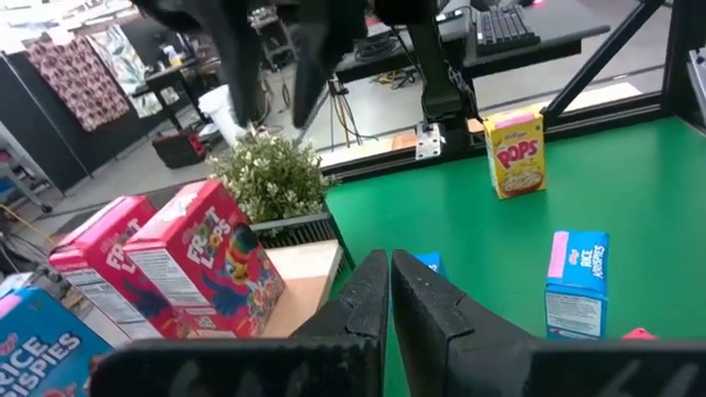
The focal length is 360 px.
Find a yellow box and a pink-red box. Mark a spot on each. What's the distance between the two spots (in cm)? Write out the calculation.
Yellow box: pixel (513, 127), depth ~ 50.1 cm
Pink-red box: pixel (196, 251), depth ~ 25.5 cm
Difference across the image ~ 36.4 cm
Depth difference = 50.1 - 25.5 = 24.6 cm
Straight-line distance = sqrt(difference across the image**2 + depth difference**2) = sqrt(36.4**2 + 24.6**2) = 43.9 cm
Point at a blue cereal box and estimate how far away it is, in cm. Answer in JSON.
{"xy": [577, 275], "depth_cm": 27.2}
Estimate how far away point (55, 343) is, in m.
0.229
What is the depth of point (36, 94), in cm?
412.5
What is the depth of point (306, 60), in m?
0.200
